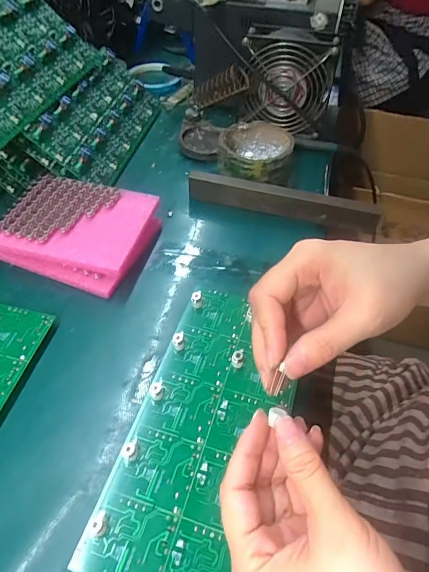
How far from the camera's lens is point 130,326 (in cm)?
35.2

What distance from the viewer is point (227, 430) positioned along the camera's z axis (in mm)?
285

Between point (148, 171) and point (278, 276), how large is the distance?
0.32 m

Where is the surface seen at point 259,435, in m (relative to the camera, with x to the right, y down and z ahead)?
(0.024, 0.080, 0.209)

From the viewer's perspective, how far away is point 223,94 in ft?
1.69

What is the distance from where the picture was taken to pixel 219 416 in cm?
29.2

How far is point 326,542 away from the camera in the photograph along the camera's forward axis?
0.17 metres

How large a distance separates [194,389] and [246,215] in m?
0.23

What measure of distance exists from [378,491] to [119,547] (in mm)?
207

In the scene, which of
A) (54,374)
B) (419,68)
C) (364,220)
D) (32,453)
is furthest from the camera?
(419,68)

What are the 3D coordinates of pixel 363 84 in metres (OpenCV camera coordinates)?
(0.393, -0.530, 1.024)

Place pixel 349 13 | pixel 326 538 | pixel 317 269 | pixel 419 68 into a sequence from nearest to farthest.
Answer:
1. pixel 326 538
2. pixel 317 269
3. pixel 349 13
4. pixel 419 68

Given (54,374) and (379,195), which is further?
(379,195)

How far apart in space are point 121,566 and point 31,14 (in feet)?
1.80

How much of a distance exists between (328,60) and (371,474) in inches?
18.21

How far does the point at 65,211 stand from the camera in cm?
39.5

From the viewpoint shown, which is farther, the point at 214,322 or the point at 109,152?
the point at 109,152

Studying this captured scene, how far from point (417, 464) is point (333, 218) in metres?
0.25

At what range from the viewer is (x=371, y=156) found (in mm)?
1079

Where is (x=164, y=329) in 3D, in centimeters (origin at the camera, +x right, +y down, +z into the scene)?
(-4.5, 3.9, 35.2)

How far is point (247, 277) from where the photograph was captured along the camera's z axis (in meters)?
0.40

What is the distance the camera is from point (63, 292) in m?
0.37
